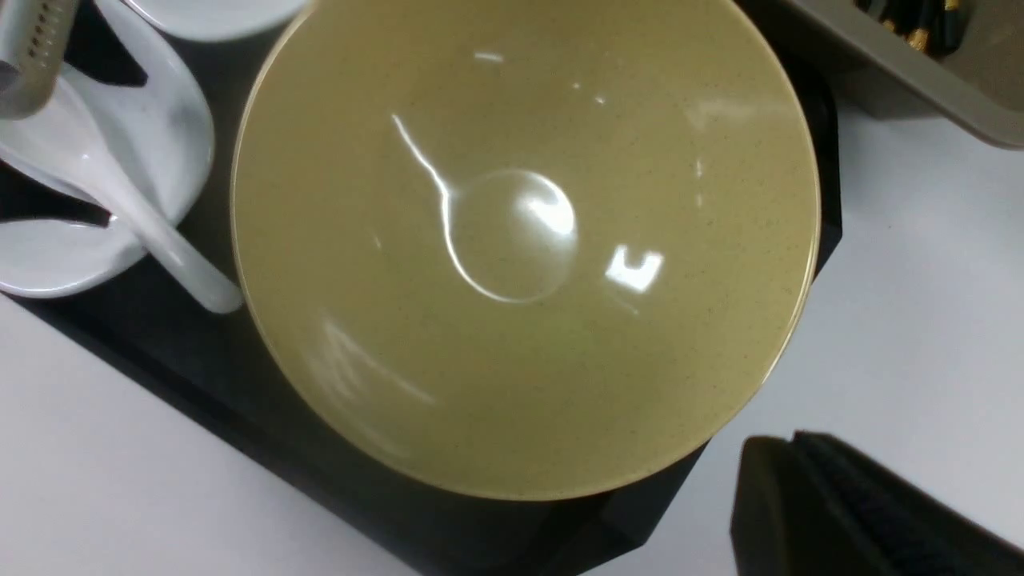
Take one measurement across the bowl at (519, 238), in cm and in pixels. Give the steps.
True size ~ 21.8 cm
Opposite edges: (236, 250), (816, 250)
Apparent size = 816 - 236 = 580 px
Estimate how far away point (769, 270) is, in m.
0.29
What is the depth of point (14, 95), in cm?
18.3
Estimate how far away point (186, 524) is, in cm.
34.3
